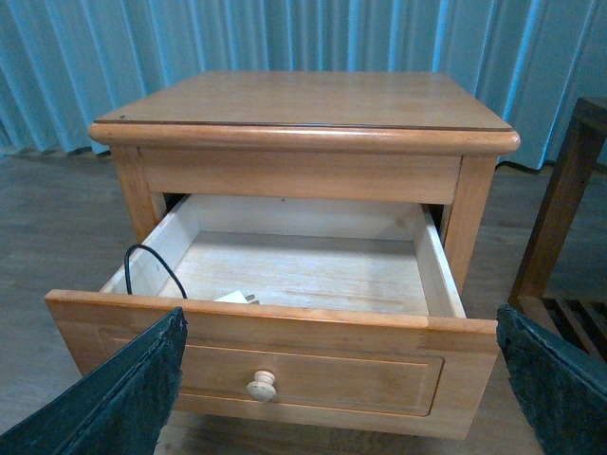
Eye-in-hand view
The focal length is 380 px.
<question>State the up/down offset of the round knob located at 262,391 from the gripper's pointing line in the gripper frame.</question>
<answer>Down by 19.7 cm.</answer>
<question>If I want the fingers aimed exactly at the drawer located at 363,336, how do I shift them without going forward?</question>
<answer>Right by 3.7 cm / down by 14.3 cm.</answer>
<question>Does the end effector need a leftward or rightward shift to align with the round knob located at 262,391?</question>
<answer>Left.</answer>
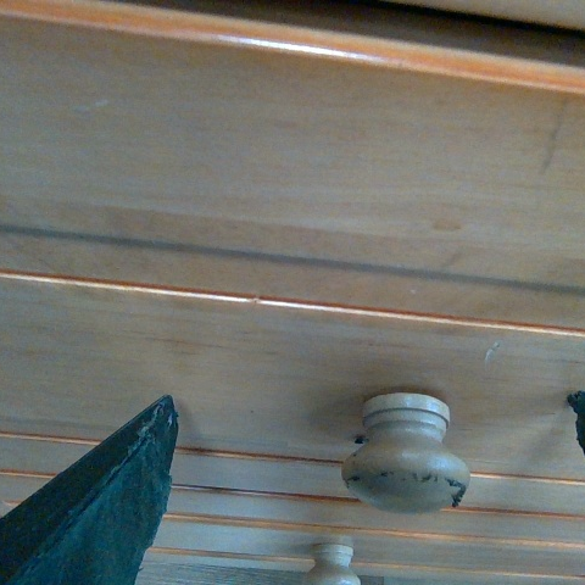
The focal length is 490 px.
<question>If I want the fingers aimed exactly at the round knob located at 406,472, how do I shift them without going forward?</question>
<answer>Right by 0.6 cm / down by 0.1 cm.</answer>
